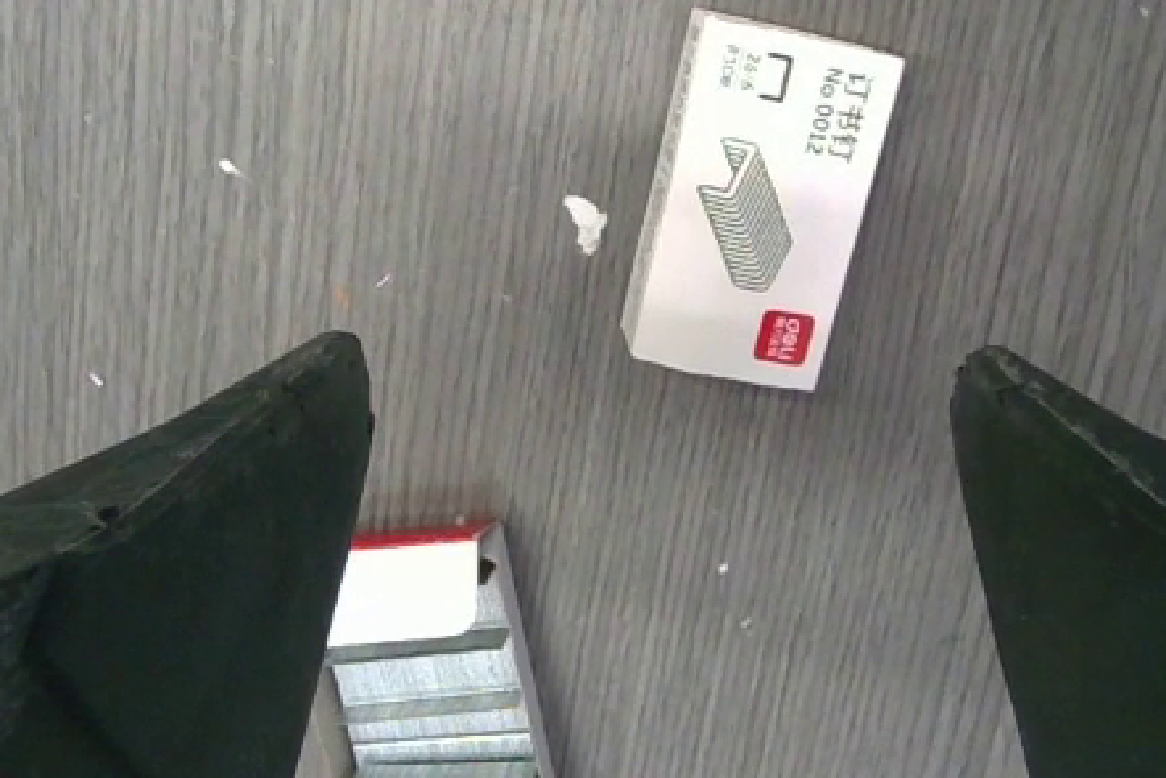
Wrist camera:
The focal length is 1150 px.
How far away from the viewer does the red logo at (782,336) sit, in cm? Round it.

18 centimeters

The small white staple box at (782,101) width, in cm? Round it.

3 centimeters

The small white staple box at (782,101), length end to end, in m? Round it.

0.05 meters

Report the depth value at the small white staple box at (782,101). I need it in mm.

168 millimeters

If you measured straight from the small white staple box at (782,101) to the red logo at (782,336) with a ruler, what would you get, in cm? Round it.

4 centimeters

